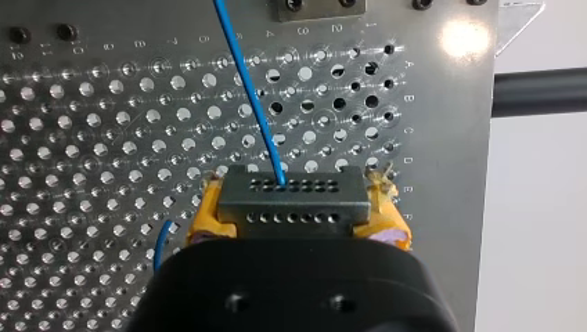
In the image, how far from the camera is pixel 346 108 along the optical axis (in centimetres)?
27.1

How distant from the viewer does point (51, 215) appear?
0.980ft

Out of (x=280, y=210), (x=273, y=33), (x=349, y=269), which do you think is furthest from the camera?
(x=273, y=33)

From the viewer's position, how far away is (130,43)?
0.847 feet

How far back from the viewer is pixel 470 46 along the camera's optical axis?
26.6 cm

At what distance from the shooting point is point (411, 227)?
0.31 m

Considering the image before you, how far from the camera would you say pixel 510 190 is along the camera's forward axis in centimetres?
32.1

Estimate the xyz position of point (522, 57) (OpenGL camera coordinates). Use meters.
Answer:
(0.157, 0.083, -0.290)

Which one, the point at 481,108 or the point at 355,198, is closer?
the point at 355,198

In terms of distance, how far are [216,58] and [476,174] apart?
0.19 meters

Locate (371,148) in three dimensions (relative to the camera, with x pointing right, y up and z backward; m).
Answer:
(0.053, 0.020, -0.286)

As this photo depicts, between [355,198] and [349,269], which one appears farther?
[355,198]

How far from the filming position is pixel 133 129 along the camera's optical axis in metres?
0.28

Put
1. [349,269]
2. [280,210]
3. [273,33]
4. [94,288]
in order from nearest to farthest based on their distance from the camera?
[349,269], [280,210], [273,33], [94,288]

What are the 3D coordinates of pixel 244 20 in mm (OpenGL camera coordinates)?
(-31, 95, -252)

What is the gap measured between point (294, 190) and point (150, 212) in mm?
200

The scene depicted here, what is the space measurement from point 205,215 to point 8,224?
25.8 centimetres

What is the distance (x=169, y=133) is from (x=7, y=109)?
0.11m

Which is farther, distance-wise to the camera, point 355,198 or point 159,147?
point 159,147

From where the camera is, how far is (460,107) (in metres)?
0.28

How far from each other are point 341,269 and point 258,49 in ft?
0.66

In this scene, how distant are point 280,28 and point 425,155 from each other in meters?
0.13

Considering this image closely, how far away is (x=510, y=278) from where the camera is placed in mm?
343
